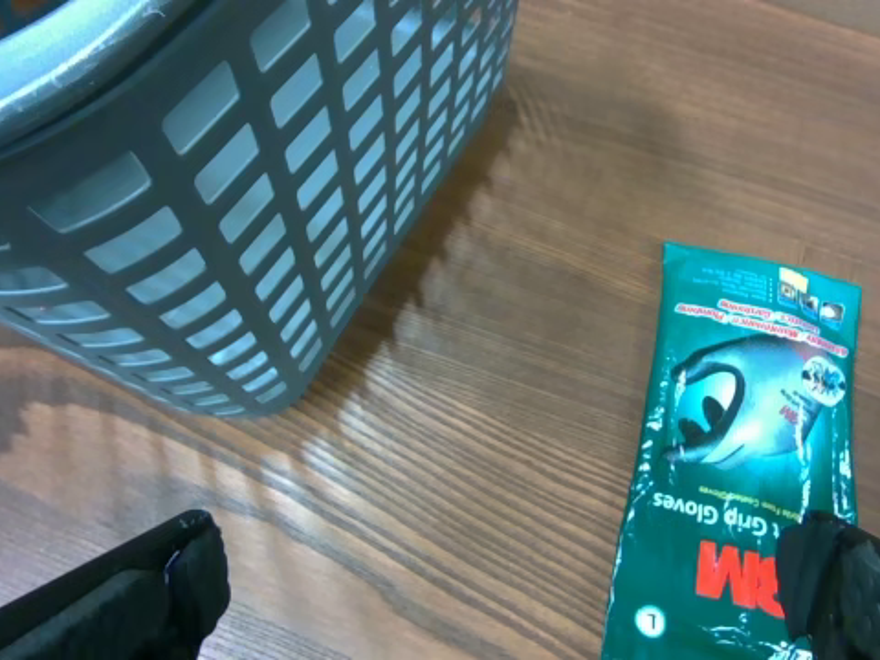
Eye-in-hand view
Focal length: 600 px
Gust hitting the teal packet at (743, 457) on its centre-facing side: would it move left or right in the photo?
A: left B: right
B
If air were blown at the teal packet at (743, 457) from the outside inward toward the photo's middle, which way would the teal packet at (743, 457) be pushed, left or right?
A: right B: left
B
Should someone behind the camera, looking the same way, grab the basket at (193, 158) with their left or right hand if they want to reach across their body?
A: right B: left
A
